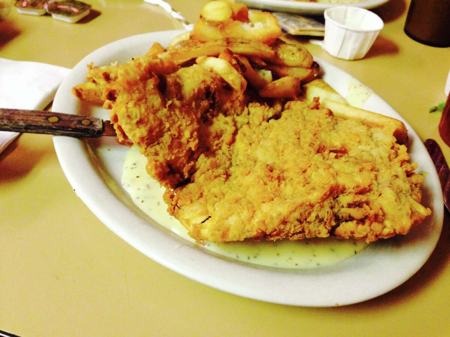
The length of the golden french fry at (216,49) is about nine centimetres.
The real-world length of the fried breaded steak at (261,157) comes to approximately twenty-four centimetres.
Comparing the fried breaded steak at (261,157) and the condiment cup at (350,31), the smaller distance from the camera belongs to the fried breaded steak.
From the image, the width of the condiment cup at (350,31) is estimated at six centimetres.
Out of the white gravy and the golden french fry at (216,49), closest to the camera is the white gravy.
